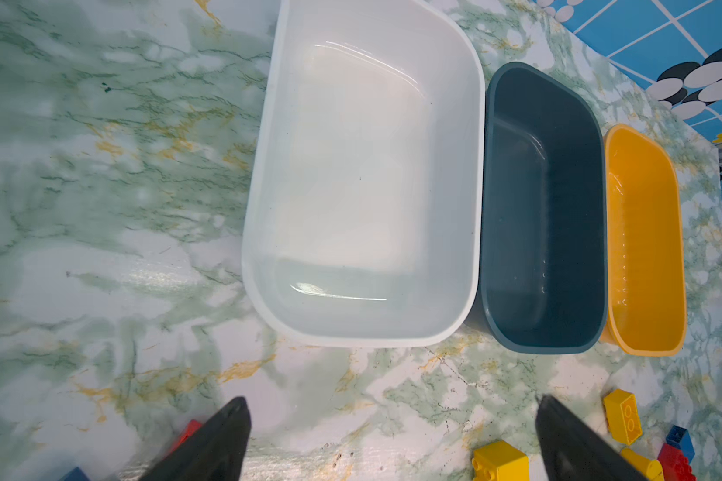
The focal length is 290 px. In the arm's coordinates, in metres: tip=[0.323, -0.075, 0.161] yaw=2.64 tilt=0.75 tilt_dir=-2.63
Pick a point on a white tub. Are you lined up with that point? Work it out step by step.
White tub: at (360, 242)
Spot straight below the gripper: (302, 342)
Error right in the picture ≈ 0.045 m
Error up in the picture ≈ 0.076 m
Picture right, in the arm's axes = (cos(yaw), sin(yaw)) = (cos(2.64), sin(2.64)) = (-0.877, 0.481)
Picture up, in the arm's axes = (-sin(yaw), cos(yaw)) = (-0.481, -0.877)
Move = error right · picture right + error up · picture up = 0.045 · (-0.877, 0.481) + 0.076 · (-0.481, -0.877) = (-0.076, -0.045) m
Goal = tip + move = (0.323, -0.075) + (-0.076, -0.045) = (0.247, -0.120) m
Distance to move = √((-0.076)² + (-0.045)²) = 0.088 m
Lined up (within 0.02 m)? 0.088 ≥ 0.02, so no
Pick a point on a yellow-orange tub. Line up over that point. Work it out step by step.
Yellow-orange tub: at (645, 317)
Spot straight below the gripper: (302, 342)
Error right in the picture ≈ 0.433 m
Error up in the picture ≈ 0.001 m
Picture right, in the arm's axes = (cos(yaw), sin(yaw)) = (cos(2.64), sin(2.64)) = (-0.877, 0.481)
Picture up, in the arm's axes = (-sin(yaw), cos(yaw)) = (-0.481, -0.877)
Move = error right · picture right + error up · picture up = 0.433 · (-0.877, 0.481) + 0.001 · (-0.481, -0.877) = (-0.380, 0.207) m
Goal = tip + move = (0.323, -0.075) + (-0.380, 0.207) = (-0.057, 0.132) m
Distance to move = √((-0.380)² + 0.207²) = 0.433 m
Lined up before the move (within 0.02 m)? 0.433 ≥ 0.02, so no
